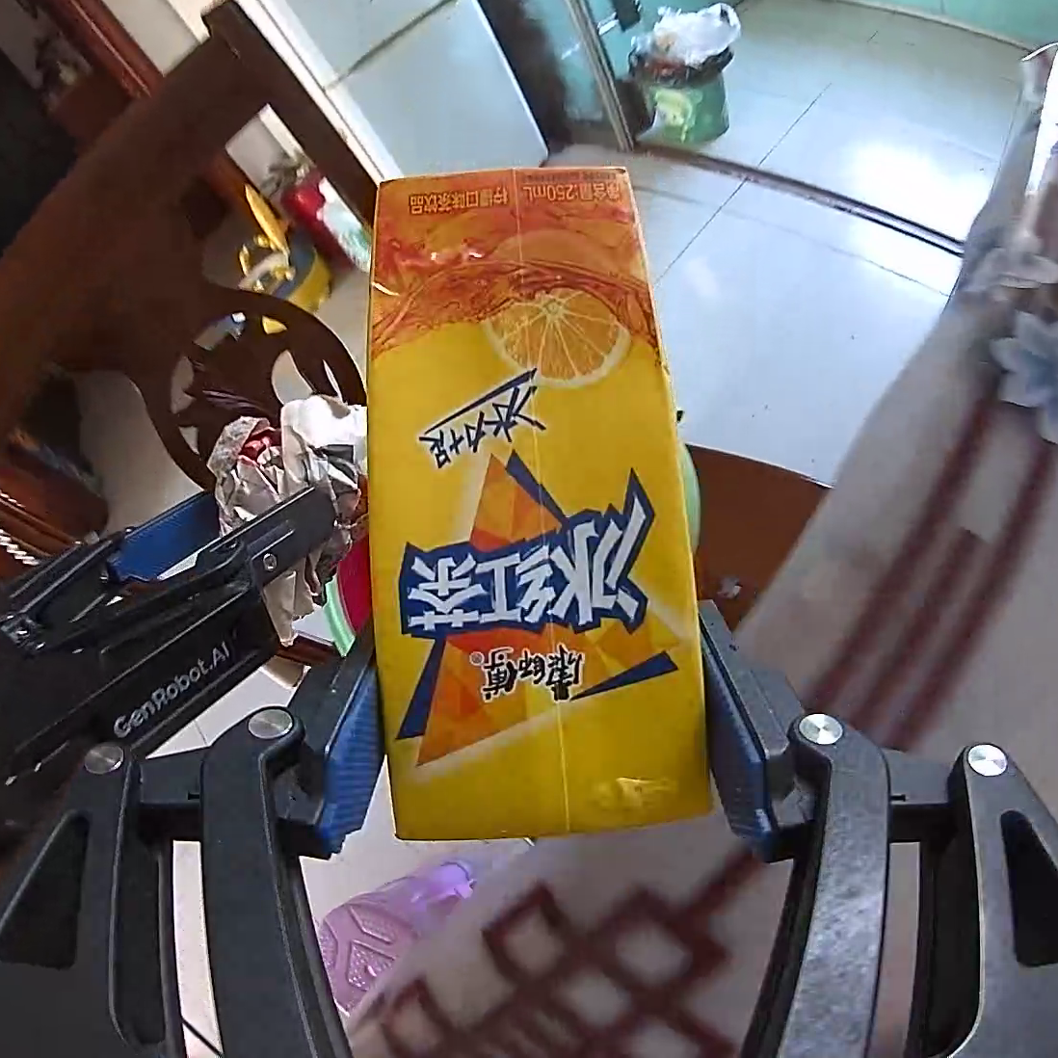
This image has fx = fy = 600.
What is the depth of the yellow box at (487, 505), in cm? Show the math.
Physical span ≈ 5.7 cm
Opposite edges: (369, 516), (683, 488)
Span in pixels = √((683 - 369)² + (516 - 488)²) = 315 px
Distance from the camera = focal length · physical span / span in pixels = 600 · 5.7 / 315 = 10.9 cm
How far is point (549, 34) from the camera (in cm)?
132.4
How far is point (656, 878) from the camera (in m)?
0.158
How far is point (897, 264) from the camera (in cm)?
104.8
